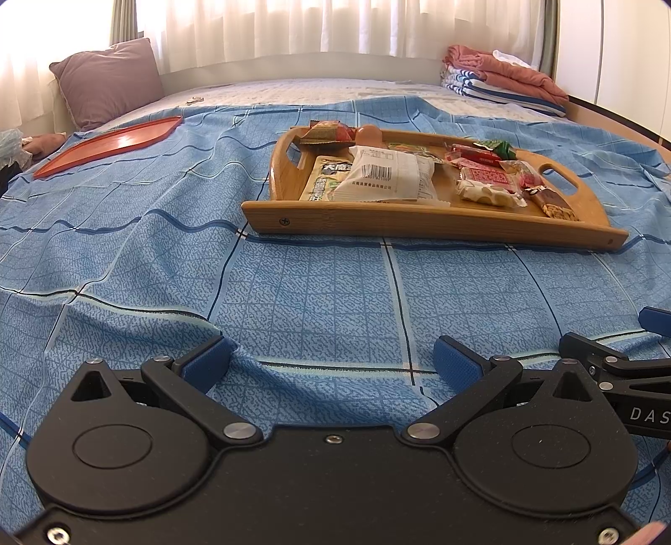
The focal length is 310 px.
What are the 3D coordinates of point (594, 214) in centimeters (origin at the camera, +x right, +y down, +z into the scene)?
(28.3, -5.4, 25.1)

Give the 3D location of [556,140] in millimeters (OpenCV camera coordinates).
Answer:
(574, -321, 613)

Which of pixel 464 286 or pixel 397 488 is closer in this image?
pixel 397 488

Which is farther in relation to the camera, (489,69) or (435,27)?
(435,27)

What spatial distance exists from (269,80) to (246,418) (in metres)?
1.583

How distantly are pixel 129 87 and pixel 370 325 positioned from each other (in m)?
1.556

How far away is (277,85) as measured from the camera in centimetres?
114.9

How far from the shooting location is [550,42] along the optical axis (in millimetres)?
1078

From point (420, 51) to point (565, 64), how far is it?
0.789 metres

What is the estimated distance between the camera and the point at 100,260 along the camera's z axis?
19.9 cm

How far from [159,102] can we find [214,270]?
142.0 cm

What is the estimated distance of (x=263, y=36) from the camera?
1236mm

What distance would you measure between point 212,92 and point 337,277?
1.325m

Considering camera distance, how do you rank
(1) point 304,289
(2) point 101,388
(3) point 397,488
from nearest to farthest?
1. (3) point 397,488
2. (2) point 101,388
3. (1) point 304,289

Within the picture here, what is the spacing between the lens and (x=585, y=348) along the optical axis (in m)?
0.114

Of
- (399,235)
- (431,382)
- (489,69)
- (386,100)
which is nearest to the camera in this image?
(431,382)

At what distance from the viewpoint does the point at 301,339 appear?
154 mm

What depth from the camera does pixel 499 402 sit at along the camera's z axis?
71mm

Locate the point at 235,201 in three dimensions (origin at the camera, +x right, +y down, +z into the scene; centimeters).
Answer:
(-8.3, -5.4, 25.2)

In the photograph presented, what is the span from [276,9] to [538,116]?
1299 millimetres

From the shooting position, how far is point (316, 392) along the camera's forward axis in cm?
12.3

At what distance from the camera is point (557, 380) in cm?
7.1

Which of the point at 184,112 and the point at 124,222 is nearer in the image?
the point at 124,222
